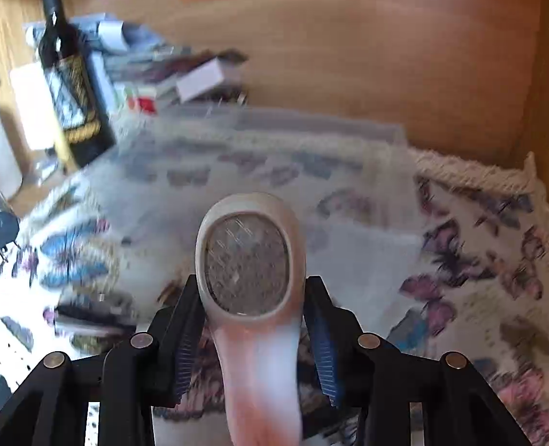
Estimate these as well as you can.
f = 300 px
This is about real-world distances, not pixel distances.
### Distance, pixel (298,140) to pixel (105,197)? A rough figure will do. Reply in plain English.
My estimate is 10 in.

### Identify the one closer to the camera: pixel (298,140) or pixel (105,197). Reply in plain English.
Pixel (105,197), it seems.

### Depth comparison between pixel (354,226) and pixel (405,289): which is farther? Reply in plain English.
Farther: pixel (354,226)

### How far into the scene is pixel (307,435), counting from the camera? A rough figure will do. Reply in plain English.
That's 5 in.

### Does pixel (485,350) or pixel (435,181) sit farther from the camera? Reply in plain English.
Pixel (435,181) is farther.

